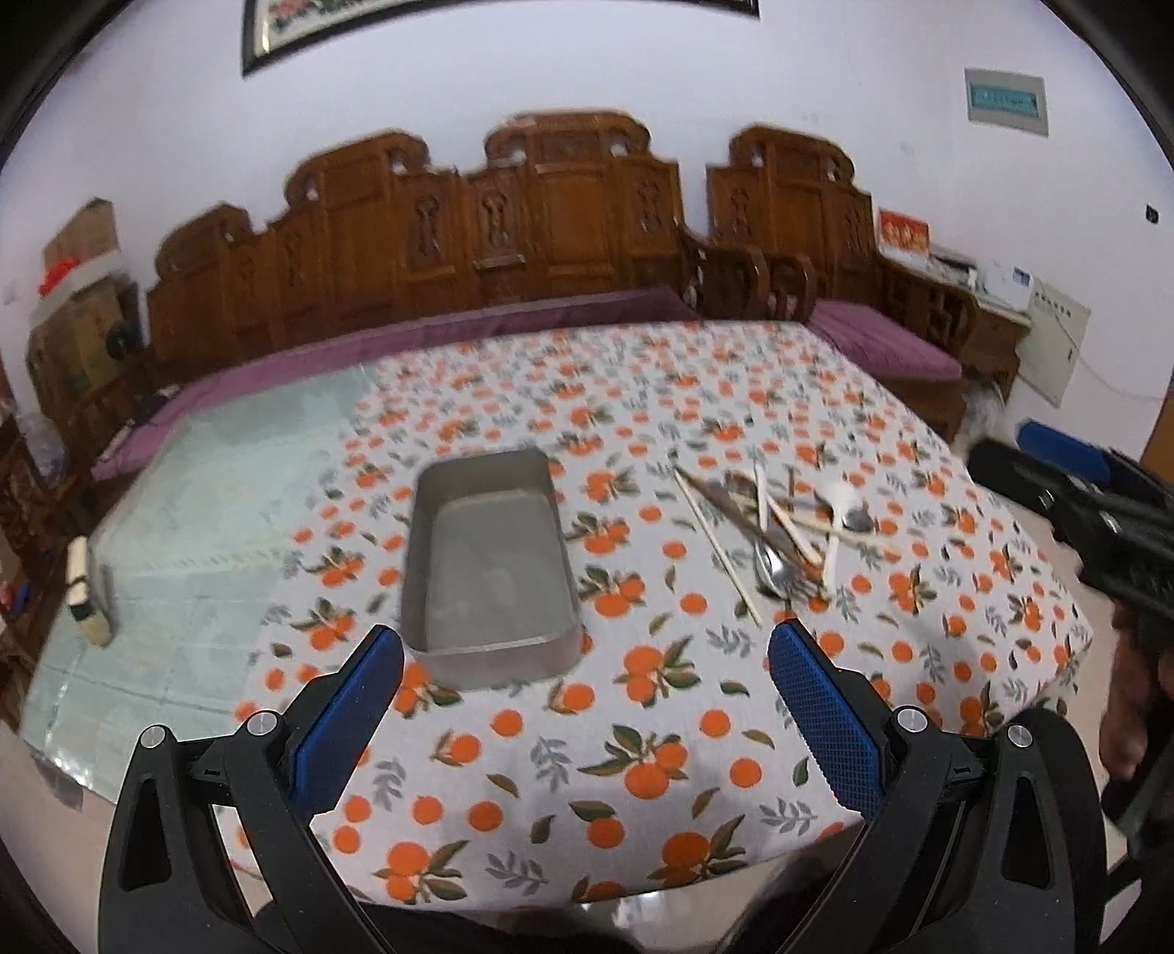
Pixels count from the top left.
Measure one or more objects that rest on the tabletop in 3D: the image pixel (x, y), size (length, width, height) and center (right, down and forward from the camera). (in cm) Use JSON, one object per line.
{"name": "gray metal tray", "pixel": [489, 597], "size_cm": [22.0, 13.0, 5.1], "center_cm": [-8.1, 6.2, 35.3]}

